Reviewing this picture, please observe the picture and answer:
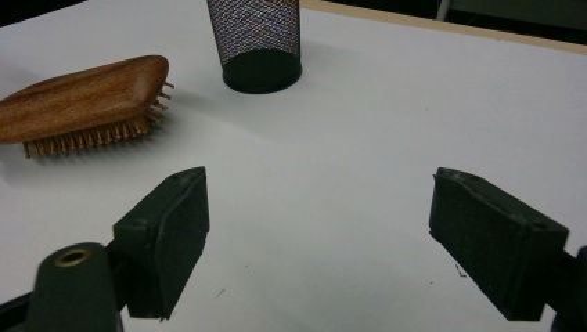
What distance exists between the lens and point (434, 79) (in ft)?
0.960

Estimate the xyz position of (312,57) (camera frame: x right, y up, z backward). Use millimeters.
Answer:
(21, 120, -335)

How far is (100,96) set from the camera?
210 mm

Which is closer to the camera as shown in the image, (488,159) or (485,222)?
(485,222)

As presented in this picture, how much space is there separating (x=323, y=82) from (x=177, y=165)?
16.0cm

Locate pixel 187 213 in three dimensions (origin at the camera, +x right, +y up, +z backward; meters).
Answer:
(-0.027, -0.012, -0.077)

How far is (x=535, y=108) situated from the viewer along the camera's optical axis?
0.256 metres

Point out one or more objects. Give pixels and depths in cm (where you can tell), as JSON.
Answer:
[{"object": "brush", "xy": [83, 97], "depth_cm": 21.1}, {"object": "black mesh cup", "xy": [256, 42]}]

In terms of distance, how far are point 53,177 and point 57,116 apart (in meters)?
0.049

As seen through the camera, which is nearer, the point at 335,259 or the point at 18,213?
the point at 335,259

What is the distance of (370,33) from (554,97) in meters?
0.200

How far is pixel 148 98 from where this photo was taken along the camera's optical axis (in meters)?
0.213

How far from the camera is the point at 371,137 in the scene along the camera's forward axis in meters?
0.240

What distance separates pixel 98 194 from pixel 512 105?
34.0cm

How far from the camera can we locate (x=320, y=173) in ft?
0.709

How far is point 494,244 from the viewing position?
70mm

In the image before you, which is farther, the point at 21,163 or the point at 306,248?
the point at 21,163

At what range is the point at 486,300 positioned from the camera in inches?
5.98
